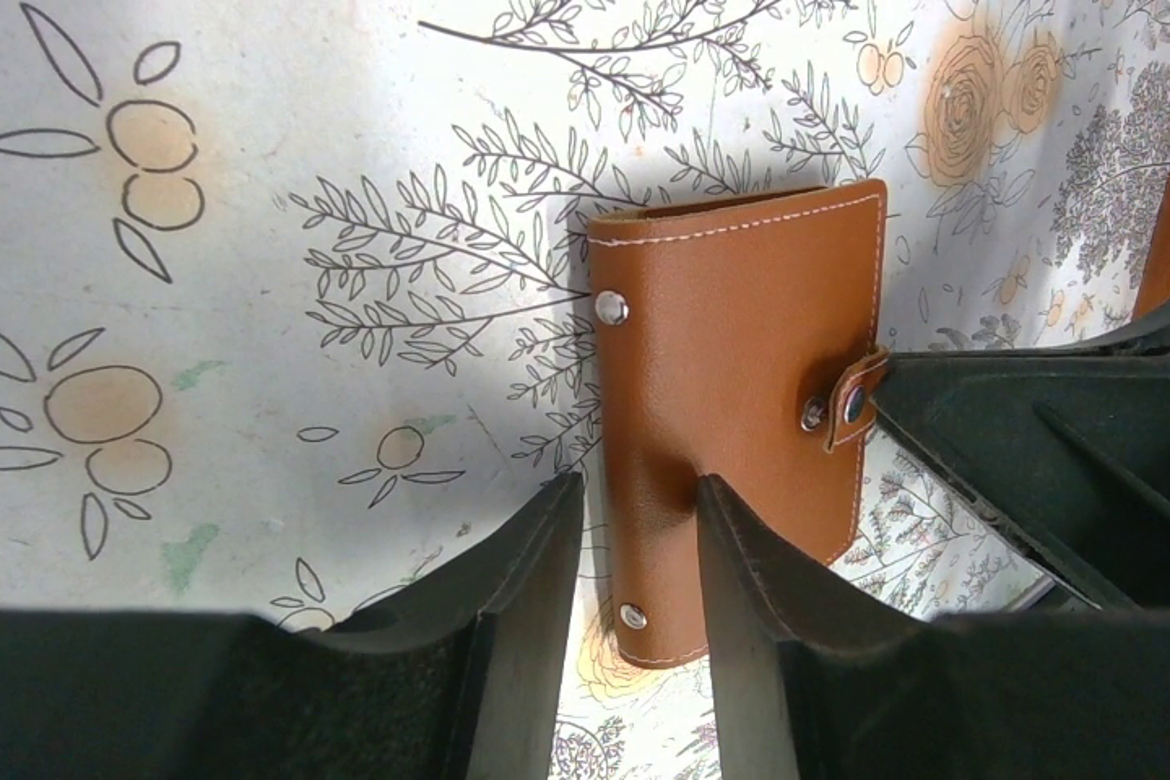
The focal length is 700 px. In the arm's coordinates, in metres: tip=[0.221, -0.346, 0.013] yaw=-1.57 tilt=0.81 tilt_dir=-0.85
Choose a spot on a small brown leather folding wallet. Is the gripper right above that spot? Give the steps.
Small brown leather folding wallet: at (743, 364)
Going straight down, the gripper lands at: (638, 485)
Error right in the image ≈ 0.023 m
Error up in the image ≈ 0.024 m
Image right, in the arm's axes = (cos(yaw), sin(yaw)) = (cos(-1.57), sin(-1.57)) = (0.001, -1.000)
Image up, in the arm's axes = (-sin(yaw), cos(yaw)) = (1.000, 0.001)
Move = error right × image right + error up × image up = 0.023 × (0.001, -1.000) + 0.024 × (1.000, 0.001) = (0.024, -0.023) m
Goal = tip + move = (0.221, -0.346) + (0.024, -0.023) = (0.245, -0.369) m
Length of the move = √(0.024² + (-0.023)²) = 0.033 m
Lined up (within 0.02 m)? 0.033 ≥ 0.02, so no
